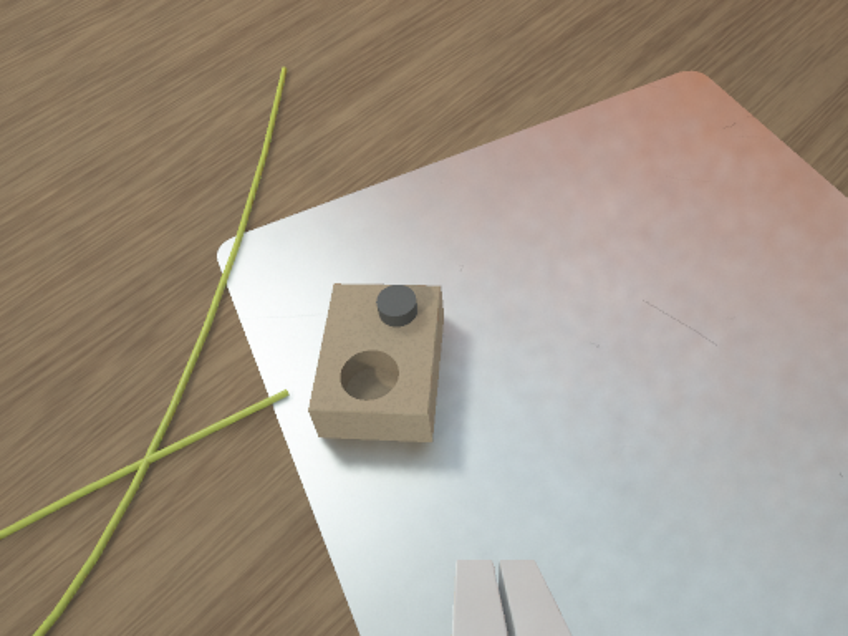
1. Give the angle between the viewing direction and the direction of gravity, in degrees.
37
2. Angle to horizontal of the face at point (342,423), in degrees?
90
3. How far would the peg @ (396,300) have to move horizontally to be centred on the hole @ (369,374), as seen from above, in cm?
3
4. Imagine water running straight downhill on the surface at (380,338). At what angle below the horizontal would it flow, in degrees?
0
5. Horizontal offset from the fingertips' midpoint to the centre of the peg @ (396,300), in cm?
16
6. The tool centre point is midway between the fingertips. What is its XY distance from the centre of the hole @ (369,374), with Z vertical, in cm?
14
